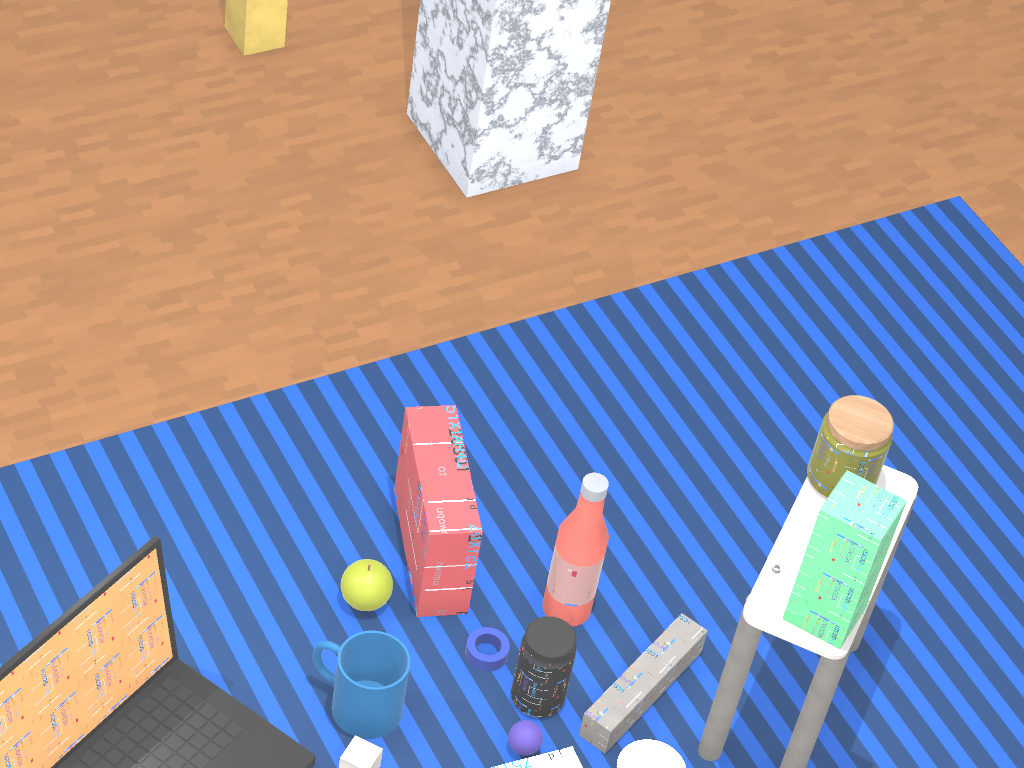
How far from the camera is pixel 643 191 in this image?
14.495 ft

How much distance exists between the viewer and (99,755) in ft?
8.389

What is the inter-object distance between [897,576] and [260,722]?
836mm

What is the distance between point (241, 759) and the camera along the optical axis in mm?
2577

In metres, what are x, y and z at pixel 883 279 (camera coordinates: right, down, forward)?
(0.530, -0.149, 3.286)

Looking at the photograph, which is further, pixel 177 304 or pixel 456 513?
pixel 177 304

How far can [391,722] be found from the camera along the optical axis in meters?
2.627

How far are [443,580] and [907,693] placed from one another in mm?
578

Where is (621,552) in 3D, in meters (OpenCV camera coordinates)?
(0.137, 0.210, 2.872)

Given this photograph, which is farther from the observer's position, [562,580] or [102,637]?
[562,580]

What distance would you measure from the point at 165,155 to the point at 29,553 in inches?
66.37

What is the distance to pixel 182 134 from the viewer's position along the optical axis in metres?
4.362

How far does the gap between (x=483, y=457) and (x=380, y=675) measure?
389 millimetres

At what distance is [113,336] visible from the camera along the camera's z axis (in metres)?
3.977

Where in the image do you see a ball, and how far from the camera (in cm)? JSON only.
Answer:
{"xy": [525, 737], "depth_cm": 261.7}

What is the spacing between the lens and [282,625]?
272.8 centimetres

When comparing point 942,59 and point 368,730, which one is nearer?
point 368,730

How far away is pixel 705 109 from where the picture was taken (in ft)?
15.142
